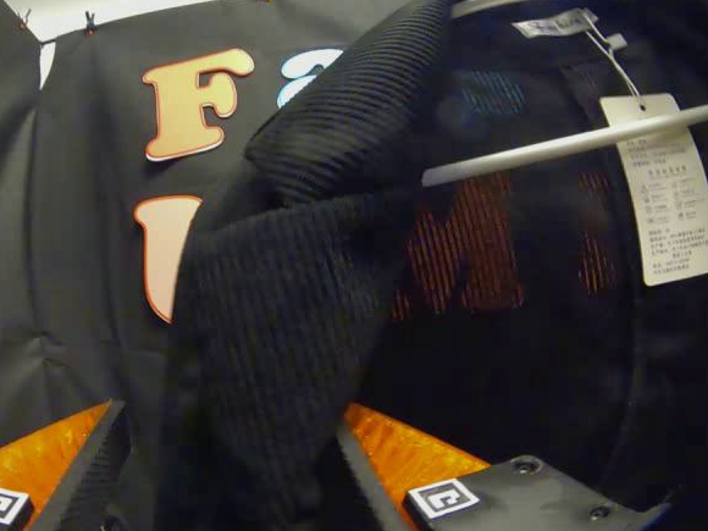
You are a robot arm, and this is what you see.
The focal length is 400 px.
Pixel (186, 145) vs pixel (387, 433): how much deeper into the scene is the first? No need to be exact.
approximately 639 mm
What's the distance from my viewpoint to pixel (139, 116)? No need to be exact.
approximately 758 mm
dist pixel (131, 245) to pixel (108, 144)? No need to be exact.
approximately 305 mm
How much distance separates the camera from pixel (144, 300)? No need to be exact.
approximately 745 mm
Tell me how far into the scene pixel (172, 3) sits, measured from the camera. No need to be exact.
approximately 841 mm
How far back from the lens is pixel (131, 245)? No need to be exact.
approximately 753 mm
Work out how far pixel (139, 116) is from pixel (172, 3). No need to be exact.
approximately 518 mm
